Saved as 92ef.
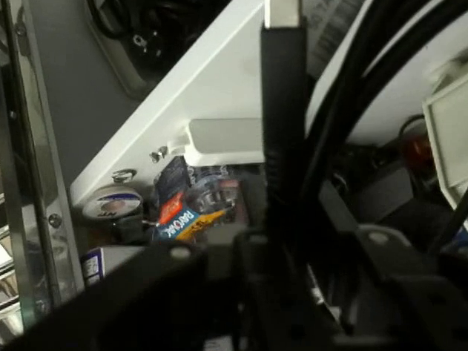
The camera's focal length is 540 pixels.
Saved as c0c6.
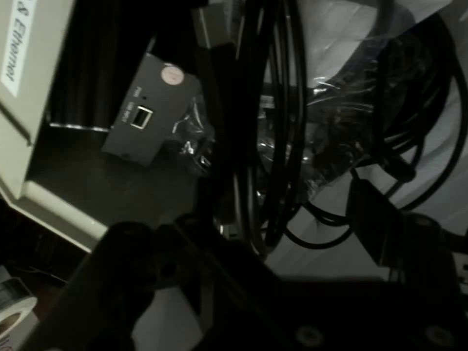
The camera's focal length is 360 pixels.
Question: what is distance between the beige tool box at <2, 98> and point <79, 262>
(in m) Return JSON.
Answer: {"estimate_m": 0.224}

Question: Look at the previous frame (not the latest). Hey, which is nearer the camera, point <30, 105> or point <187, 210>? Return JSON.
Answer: {"estimate": "point <187, 210>"}

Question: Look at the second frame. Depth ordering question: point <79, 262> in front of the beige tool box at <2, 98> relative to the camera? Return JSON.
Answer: {"estimate": false}

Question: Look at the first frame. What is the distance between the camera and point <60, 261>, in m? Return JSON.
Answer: {"estimate_m": 0.407}

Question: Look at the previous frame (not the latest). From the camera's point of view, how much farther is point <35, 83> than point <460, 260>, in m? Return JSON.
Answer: {"estimate_m": 0.333}

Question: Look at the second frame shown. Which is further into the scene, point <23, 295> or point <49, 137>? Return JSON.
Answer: {"estimate": "point <23, 295>"}

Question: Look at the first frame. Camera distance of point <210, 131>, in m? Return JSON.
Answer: {"estimate_m": 0.357}

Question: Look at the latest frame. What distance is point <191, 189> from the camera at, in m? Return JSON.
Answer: {"estimate_m": 0.257}

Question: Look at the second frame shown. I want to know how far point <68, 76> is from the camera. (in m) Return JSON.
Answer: {"estimate_m": 0.171}

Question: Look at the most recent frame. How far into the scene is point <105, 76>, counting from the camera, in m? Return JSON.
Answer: {"estimate_m": 0.179}

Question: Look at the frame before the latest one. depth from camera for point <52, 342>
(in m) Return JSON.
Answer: {"estimate_m": 0.088}

